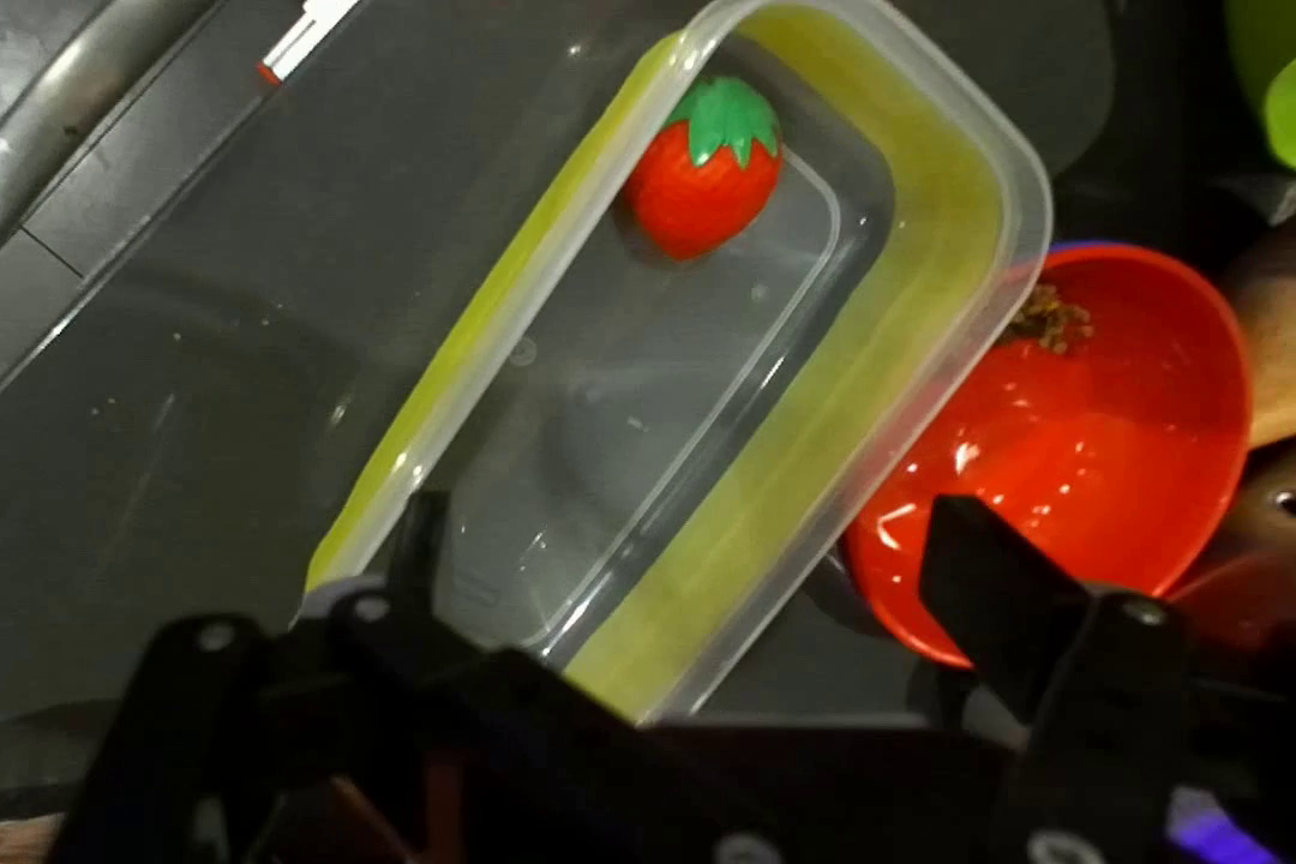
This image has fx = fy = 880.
Moving the metal handle @ (72, 109) over to the red toy strawberry @ (701, 181) requires a horizontal shift in the frame to the right.
The red bowl @ (1090, 436) is offset from the red toy strawberry @ (701, 181), in the camera's directions, by 15.4 cm to the right, 7.2 cm down and 6.9 cm forward.
The vertical direction in the picture that takes the metal handle @ (72, 109) to the red bowl @ (1090, 436) is down.
